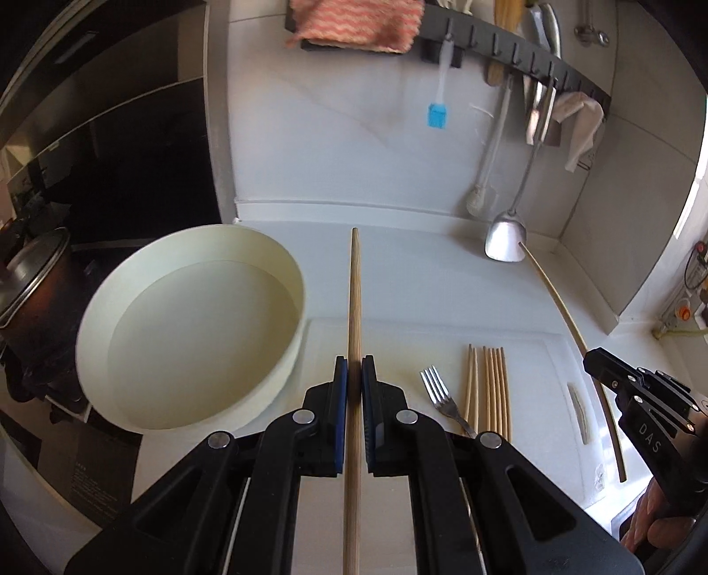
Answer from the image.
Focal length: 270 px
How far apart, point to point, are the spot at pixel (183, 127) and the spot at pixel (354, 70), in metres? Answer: 0.279 metres
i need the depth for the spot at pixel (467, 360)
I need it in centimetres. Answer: 29.7 centimetres
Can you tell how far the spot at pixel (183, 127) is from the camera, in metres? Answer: 0.292 metres
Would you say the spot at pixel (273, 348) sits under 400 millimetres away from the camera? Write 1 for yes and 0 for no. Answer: 1
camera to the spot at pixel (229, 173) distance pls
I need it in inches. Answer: 16.5 inches
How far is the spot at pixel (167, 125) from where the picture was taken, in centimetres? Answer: 28.2 centimetres
